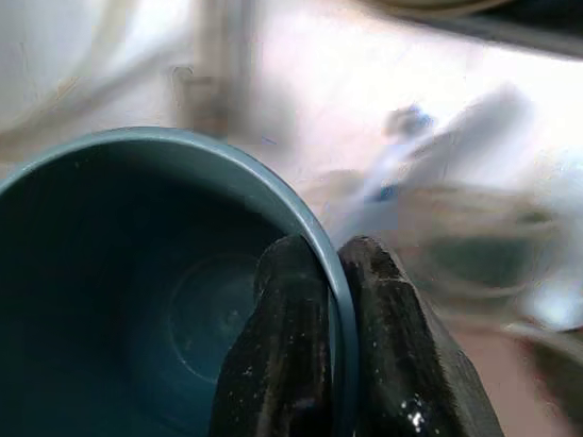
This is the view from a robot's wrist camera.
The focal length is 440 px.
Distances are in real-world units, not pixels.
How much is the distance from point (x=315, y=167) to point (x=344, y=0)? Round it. 0.14 m
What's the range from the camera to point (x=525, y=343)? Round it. 0.34 m
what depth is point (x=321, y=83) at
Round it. 0.37 m
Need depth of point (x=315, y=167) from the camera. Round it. 0.41 m
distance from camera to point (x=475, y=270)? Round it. 0.31 m
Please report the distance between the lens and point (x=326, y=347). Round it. 0.06 m
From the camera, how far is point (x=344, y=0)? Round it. 0.34 m
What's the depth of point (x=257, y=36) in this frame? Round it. 0.36 m
